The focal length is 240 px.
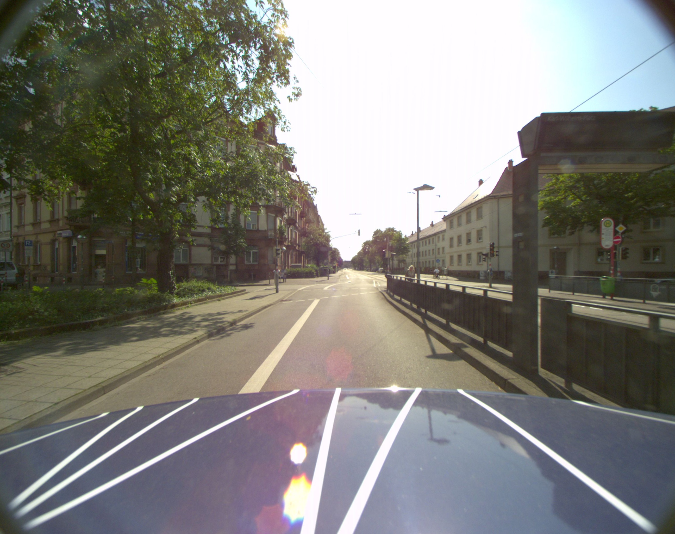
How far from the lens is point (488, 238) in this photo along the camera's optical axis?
2962 cm

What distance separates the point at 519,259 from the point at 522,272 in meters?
0.18

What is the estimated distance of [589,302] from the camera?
986cm

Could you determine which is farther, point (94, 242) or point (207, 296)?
point (94, 242)

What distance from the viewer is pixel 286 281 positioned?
24.6m

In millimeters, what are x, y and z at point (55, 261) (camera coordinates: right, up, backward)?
(-24731, 679, -20723)

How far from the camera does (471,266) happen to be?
33595 mm

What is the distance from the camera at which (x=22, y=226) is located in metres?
22.5

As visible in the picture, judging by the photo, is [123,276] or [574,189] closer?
[123,276]

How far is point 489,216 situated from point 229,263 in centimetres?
3106

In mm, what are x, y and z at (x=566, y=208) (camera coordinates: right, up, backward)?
(20533, 5508, -21374)

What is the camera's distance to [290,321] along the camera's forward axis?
25.4ft

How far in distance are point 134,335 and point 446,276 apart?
38.5m

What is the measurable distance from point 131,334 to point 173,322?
1372mm

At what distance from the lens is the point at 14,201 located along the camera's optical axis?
23.6 meters

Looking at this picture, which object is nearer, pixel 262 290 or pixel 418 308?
pixel 418 308

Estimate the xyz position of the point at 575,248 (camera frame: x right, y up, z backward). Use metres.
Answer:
(25.93, 2.35, -26.03)

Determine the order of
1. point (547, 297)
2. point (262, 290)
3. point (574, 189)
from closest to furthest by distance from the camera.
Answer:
point (547, 297) → point (262, 290) → point (574, 189)

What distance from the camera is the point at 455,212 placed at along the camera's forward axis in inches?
1463

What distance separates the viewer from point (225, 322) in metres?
7.19

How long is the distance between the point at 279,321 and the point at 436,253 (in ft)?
197

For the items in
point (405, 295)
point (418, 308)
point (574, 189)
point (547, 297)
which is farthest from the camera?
point (574, 189)

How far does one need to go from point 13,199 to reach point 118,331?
107 feet
